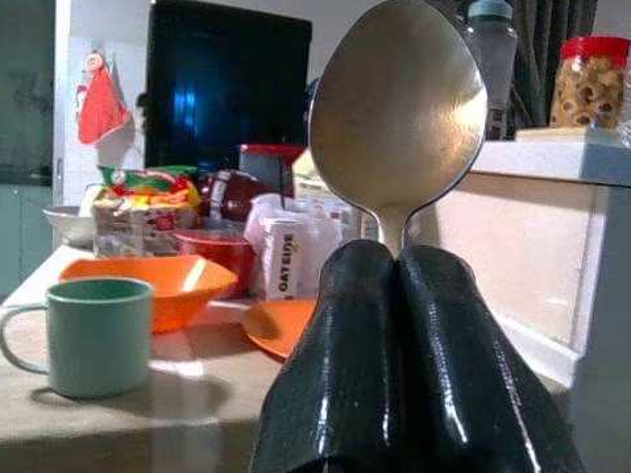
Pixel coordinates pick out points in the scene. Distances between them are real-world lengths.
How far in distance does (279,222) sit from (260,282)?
0.285ft

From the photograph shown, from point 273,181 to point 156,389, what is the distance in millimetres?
480

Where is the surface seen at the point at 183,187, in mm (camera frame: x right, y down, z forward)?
(-197, -74, 820)

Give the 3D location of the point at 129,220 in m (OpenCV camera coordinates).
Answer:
(-0.260, -0.023, 0.772)

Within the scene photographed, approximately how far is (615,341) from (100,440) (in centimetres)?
44.4

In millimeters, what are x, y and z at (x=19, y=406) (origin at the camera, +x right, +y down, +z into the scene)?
(-215, 124, 405)

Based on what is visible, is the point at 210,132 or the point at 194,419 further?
the point at 210,132

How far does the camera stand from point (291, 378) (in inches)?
2.61

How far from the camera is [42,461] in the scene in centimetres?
37.0

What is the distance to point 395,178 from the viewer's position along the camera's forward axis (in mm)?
127

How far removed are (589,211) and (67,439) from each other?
1.517ft

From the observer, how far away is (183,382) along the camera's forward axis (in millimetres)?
464

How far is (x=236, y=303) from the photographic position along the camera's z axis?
70.8 centimetres

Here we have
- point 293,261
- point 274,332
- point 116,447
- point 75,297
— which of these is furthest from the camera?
point 293,261

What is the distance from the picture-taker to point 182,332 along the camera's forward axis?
580 millimetres

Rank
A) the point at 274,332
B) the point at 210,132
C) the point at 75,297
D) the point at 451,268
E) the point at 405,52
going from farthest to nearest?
the point at 210,132, the point at 274,332, the point at 75,297, the point at 405,52, the point at 451,268

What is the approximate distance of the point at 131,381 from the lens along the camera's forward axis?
44.1 centimetres

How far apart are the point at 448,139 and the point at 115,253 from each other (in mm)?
728

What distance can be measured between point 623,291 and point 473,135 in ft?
1.44

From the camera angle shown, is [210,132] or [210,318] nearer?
[210,318]

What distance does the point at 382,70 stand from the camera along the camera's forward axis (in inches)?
5.27

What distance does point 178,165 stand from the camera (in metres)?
0.92

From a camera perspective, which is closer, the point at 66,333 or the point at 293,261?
the point at 66,333
